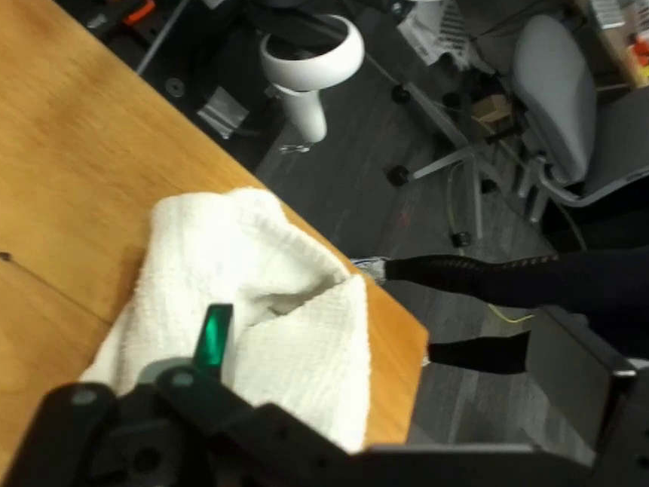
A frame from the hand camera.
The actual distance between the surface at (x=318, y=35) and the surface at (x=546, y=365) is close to 410 millimetres.
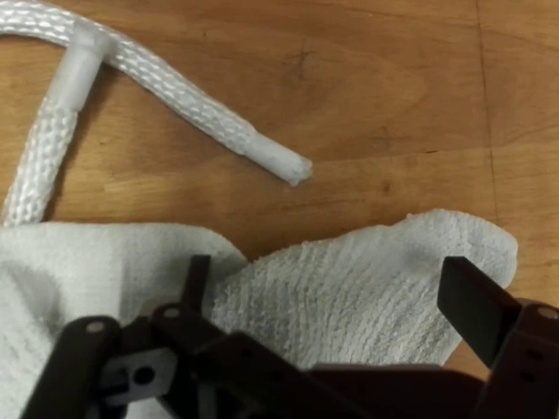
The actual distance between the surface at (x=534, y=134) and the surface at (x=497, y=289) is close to 101 millimetres.
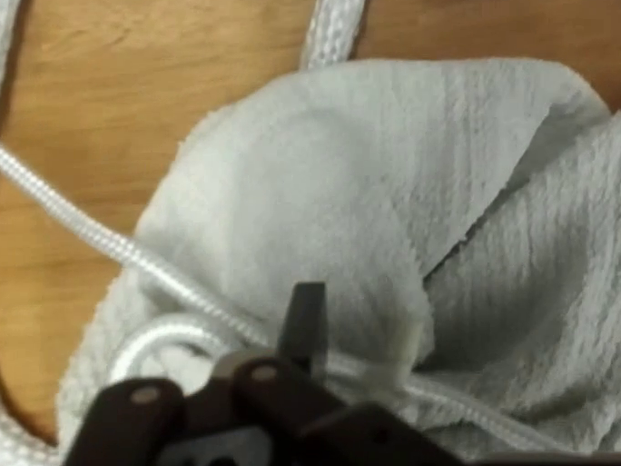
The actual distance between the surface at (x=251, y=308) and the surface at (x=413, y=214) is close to 52 millimetres.
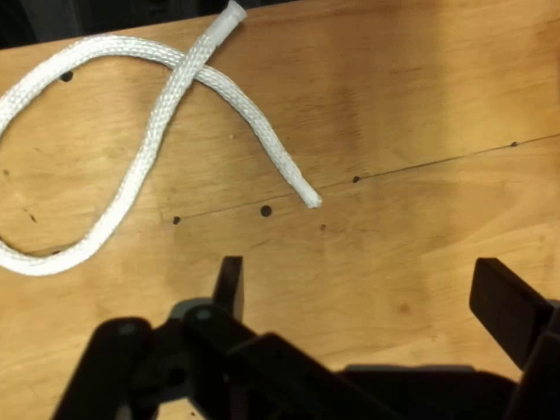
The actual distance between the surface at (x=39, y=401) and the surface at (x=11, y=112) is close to 218 millimetres.
